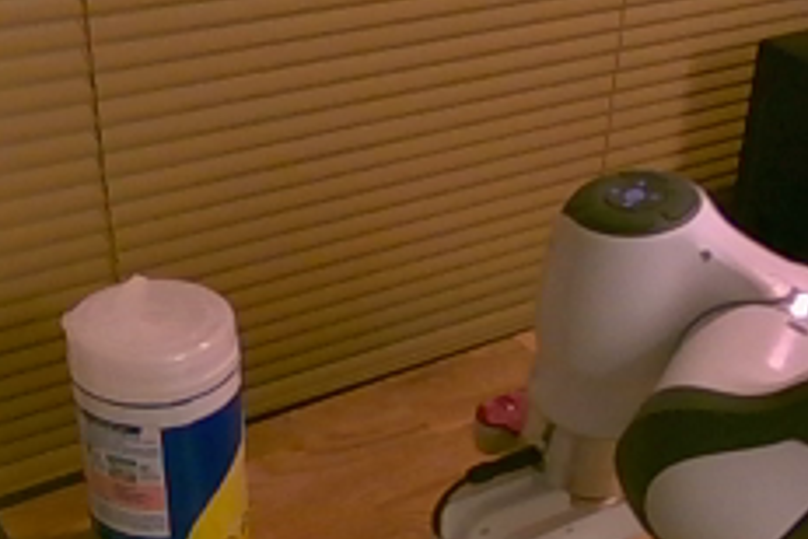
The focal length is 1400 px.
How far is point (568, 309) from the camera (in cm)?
71.5
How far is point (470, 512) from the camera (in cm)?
78.1
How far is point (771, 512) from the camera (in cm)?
63.6
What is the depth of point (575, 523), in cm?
82.8
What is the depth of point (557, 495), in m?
0.800
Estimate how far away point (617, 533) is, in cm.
85.8
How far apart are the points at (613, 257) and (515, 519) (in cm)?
18.0
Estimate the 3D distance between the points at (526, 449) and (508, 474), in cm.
1.8
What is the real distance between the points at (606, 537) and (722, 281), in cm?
21.6
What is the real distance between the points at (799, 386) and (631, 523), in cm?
25.8
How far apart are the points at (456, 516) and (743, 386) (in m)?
0.212
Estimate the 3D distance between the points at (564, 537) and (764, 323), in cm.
20.9
